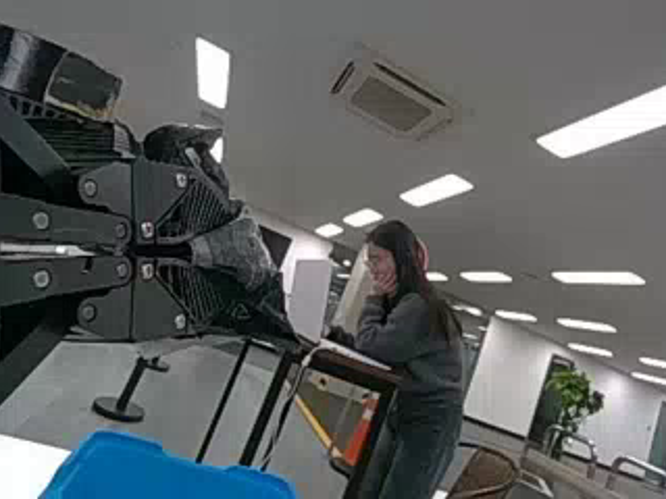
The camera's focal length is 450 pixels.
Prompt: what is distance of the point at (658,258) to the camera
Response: 405.0 cm.

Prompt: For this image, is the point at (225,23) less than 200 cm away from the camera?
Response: No.

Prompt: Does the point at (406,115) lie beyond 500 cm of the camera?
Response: No.

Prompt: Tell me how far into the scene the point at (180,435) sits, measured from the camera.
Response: 310.8 cm.

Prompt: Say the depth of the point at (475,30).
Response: 234.3 cm.

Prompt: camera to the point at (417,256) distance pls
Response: 162.3 cm.

